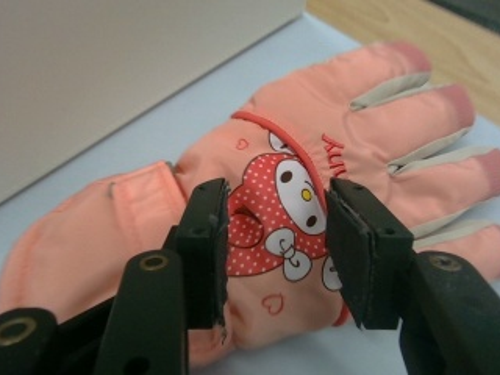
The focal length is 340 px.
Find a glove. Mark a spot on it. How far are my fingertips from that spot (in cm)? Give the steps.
Where the fingertips would meet: at (276, 213), depth ≈ 11.2 cm
Glove: at (350, 121), depth ≈ 12.4 cm
Ahead = object depth - fingertip depth = 12.4 - 11.2 = 1.2 cm
Right of the fingertips ≈ 2.8 cm
Down from the fingertips ≈ -3.3 cm
Total distance = √(ahead² + right² + down²) = √(1.2² + 2.8² + (-3.3)²) = 4.5 cm
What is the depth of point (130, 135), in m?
0.190
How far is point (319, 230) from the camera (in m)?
0.111
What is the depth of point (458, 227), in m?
0.129
